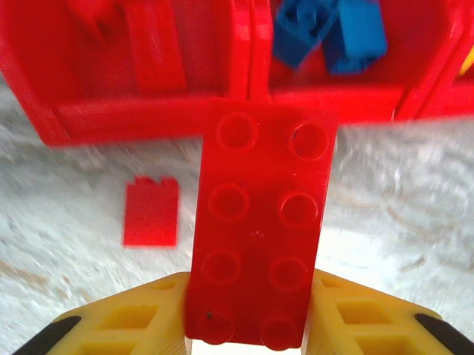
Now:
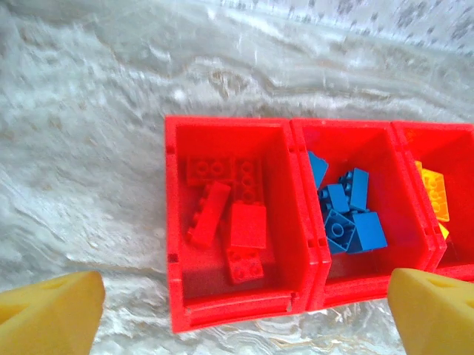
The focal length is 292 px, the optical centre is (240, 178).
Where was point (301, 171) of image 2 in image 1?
out of view
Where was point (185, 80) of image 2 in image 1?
out of view
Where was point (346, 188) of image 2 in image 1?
out of view
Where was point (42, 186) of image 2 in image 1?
out of view
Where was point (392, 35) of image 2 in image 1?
out of view
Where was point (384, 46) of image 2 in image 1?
out of view
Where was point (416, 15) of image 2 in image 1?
out of view
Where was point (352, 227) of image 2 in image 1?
[332, 12]
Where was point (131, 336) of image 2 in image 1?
[13, 161]
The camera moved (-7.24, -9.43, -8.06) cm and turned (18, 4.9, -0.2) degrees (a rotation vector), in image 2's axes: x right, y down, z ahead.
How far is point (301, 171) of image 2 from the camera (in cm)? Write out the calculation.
Match in image 1: out of view, so can't triangulate
Depth ≈ 26.8 cm
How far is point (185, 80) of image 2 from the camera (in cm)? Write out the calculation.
Match in image 1: out of view, so can't triangulate
Depth ≈ 37.2 cm
